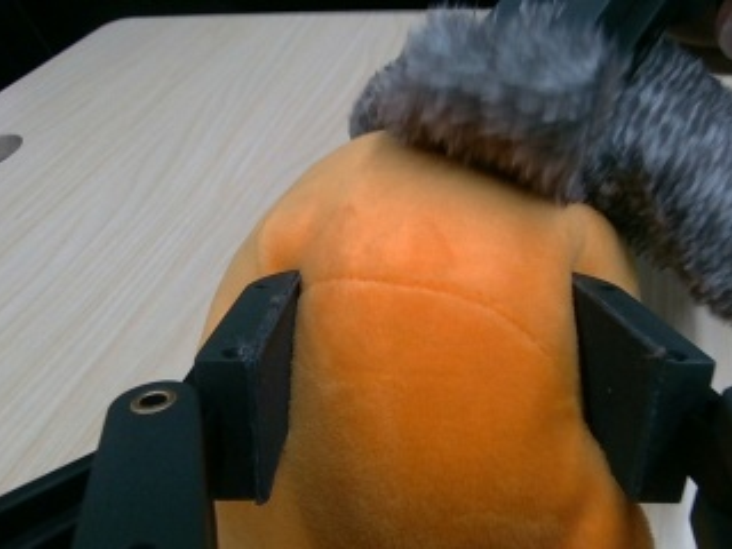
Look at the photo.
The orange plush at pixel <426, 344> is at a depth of 8 centimetres.
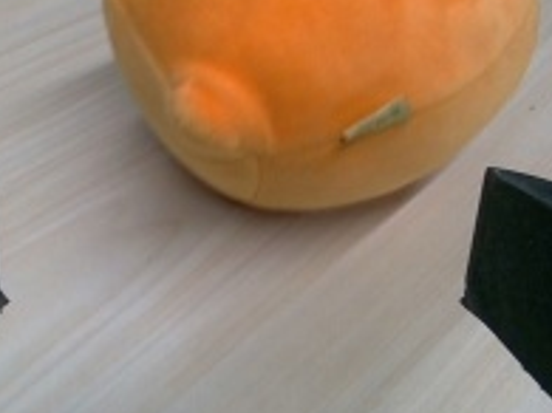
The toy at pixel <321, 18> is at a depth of 16 centimetres.
